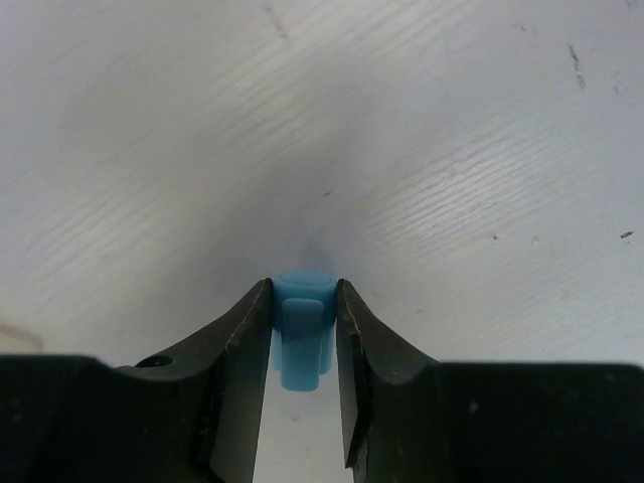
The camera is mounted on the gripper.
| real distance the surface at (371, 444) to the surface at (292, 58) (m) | 0.13 |
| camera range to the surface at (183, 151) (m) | 0.15 |
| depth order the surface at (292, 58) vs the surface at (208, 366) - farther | surface at (292, 58) |
